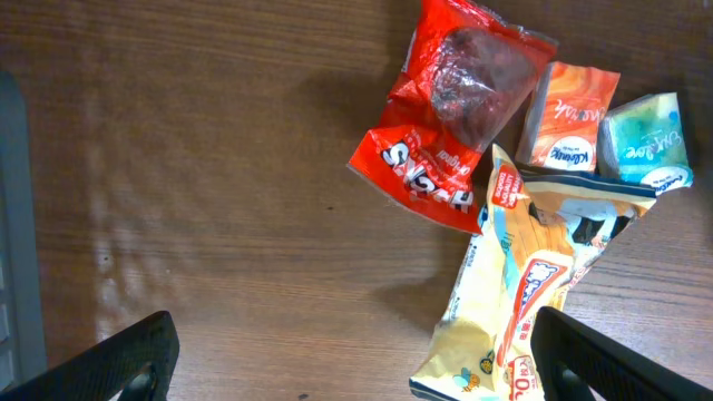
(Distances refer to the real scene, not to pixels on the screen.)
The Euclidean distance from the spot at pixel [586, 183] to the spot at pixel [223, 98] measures 27.7 cm.
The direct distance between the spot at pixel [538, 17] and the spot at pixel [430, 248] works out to 19.9 cm.
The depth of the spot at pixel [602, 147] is 29.0 cm.
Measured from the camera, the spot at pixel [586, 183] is 25.8 cm away.
